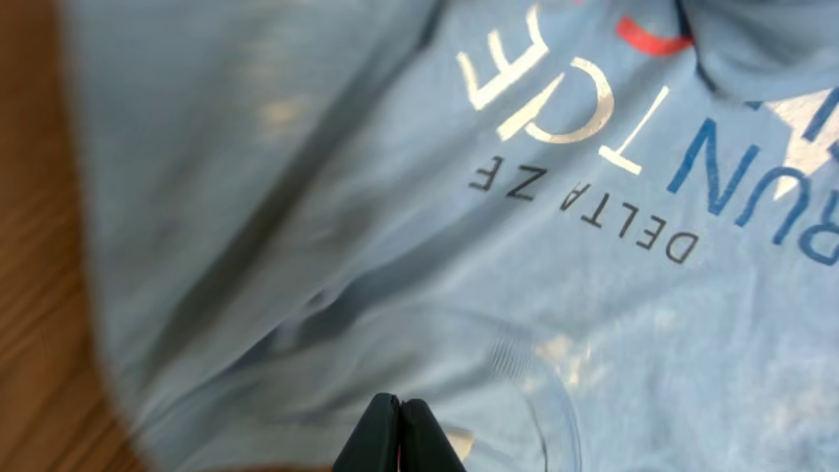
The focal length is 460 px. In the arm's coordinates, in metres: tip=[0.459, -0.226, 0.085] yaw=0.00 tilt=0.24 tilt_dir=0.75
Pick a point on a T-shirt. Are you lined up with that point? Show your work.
T-shirt: pixel (482, 205)
Where the gripper would land: (359, 274)
Gap right in the picture ~ 0.049 m
Gap up in the picture ~ 0.027 m
Picture right, in the arm's axes = (cos(yaw), sin(yaw)) = (cos(0.00), sin(0.00)) = (1.000, 0.000)
Picture up, in the arm's axes = (-sin(yaw), cos(yaw)) = (0.000, 1.000)
Move = gap right * picture right + gap up * picture up = 0.049 * (1.000, 0.000) + 0.027 * (0.000, 1.000) = (0.049, 0.027) m
New position = tip + move = (0.459, -0.226) + (0.049, 0.027) = (0.508, -0.199) m
Length of the move = sqrt(0.049**2 + 0.027**2) = 0.056 m
Lined up (within 0.02 m)? 0.056 >= 0.02, so no
